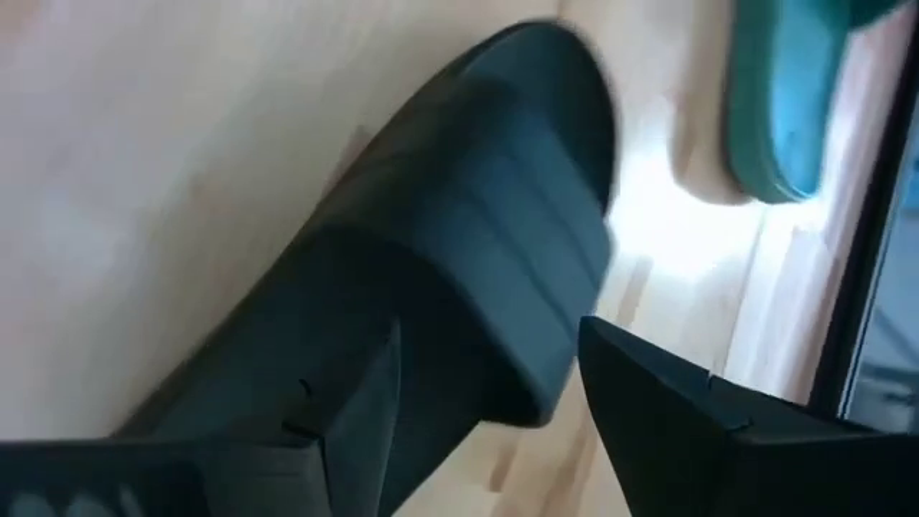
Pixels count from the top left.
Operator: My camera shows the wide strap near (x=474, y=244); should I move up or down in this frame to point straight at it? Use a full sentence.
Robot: In the wrist camera frame, the gripper points at the wide strap near (x=474, y=244) by going up.
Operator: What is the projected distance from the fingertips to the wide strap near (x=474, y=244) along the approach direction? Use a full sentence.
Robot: Looking down the gripper's axis, the fingertips are behind the wide strap near (x=474, y=244) by 3 cm.
